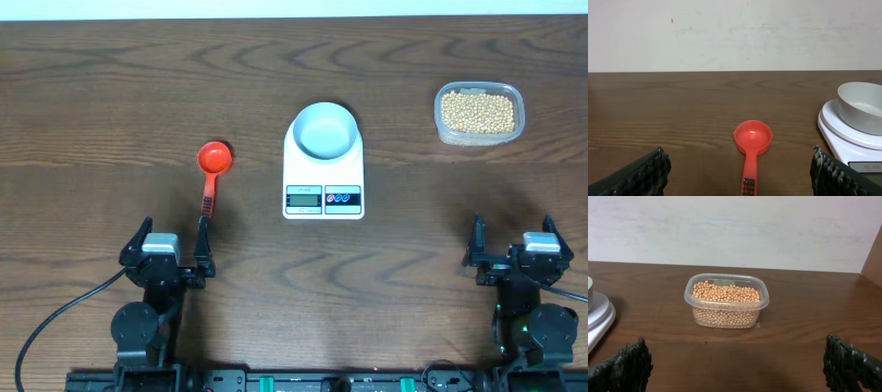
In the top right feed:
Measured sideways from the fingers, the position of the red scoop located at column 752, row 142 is 1.9 centimetres right.
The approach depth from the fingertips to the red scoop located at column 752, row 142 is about 17.9 centimetres.
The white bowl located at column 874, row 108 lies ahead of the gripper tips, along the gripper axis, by 23.4 centimetres.
